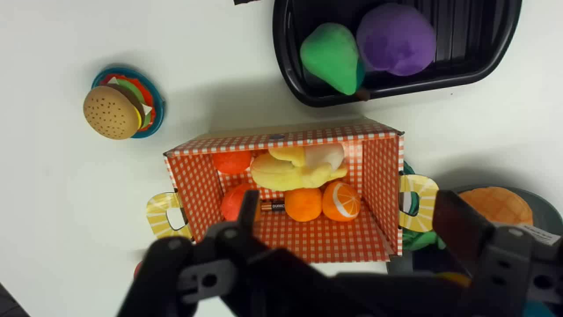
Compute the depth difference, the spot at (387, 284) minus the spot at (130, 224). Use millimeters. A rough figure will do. -466
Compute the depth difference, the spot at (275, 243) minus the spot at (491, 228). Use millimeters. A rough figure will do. 332
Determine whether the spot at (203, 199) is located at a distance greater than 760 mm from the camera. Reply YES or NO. NO
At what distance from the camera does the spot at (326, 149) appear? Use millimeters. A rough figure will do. 405
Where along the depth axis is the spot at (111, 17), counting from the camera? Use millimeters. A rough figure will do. 396
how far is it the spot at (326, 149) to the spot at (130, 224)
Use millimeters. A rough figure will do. 375
